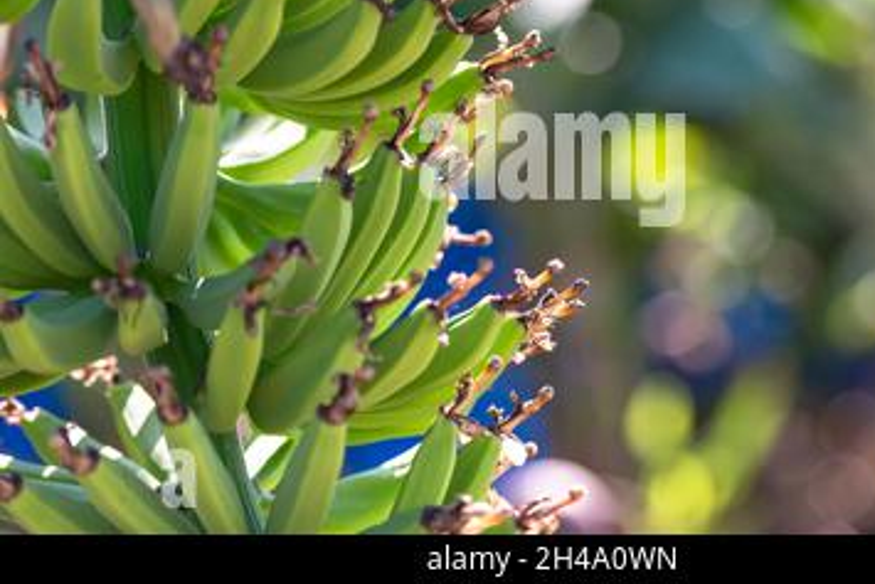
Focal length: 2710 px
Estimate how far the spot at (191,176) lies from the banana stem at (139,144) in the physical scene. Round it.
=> That's roughly 0.1 metres.
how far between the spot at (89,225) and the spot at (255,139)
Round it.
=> Best guess: 0.3 metres.
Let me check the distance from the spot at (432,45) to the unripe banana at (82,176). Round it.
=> Just about 0.3 metres.
